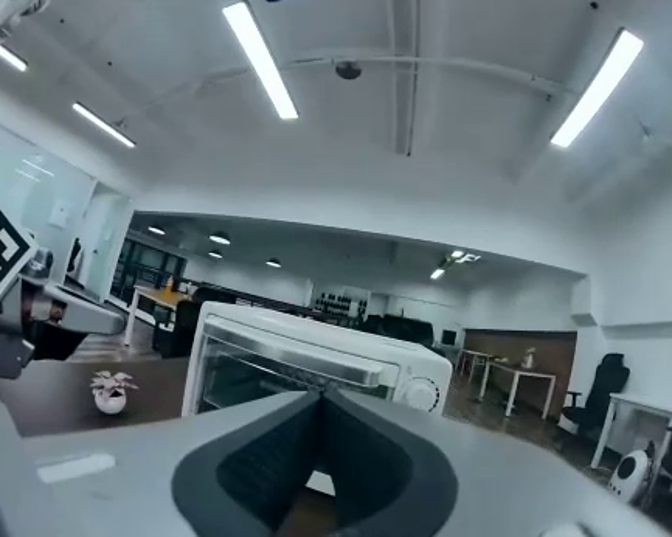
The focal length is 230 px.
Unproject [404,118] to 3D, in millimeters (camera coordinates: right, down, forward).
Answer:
(831, -1793, 2493)

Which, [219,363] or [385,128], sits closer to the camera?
[219,363]

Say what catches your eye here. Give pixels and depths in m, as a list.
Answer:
- oven (306, 356): 0.304 m

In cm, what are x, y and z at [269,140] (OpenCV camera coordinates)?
(-107.4, -211.2, 347.5)

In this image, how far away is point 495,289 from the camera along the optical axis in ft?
14.075

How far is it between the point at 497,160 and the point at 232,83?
142.38 inches

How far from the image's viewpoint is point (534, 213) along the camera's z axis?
2.506 m

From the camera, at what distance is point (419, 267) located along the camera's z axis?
183.18 inches

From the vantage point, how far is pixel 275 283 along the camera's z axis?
464.3 cm

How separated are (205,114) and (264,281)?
3247 millimetres

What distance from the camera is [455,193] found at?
2.816 m

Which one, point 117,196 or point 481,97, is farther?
point 117,196

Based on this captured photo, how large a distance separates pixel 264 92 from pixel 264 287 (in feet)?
11.456

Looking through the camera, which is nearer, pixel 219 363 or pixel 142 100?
pixel 219 363

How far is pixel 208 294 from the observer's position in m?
1.547

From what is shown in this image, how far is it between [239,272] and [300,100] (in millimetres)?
3668

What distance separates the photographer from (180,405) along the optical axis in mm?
430

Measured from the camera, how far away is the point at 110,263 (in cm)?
388.0
